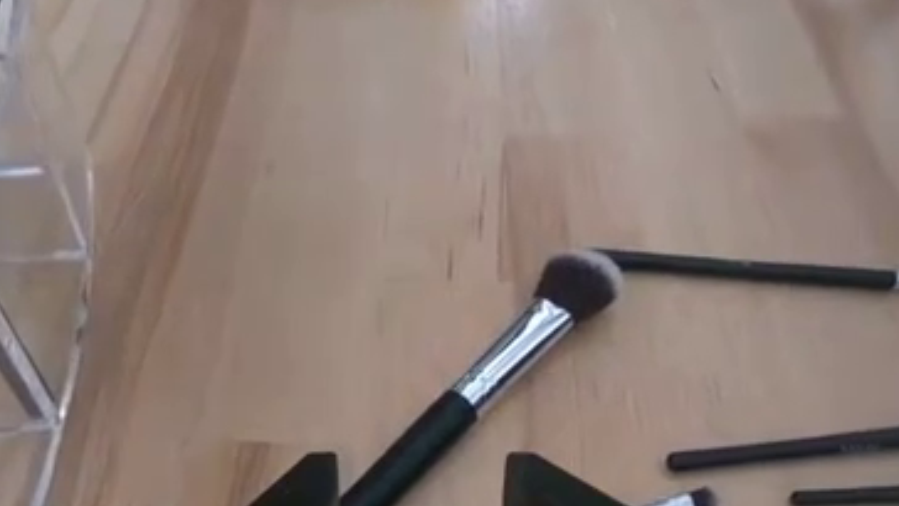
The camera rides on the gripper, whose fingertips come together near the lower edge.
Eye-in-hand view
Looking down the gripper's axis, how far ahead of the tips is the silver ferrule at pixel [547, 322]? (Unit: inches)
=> 5.1 inches from the fingertips.
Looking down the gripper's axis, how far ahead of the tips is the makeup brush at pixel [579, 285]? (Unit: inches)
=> 5.4 inches from the fingertips.
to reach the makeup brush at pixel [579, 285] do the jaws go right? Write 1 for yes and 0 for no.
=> 1
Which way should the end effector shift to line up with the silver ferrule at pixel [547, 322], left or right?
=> Right, as far as I can tell.
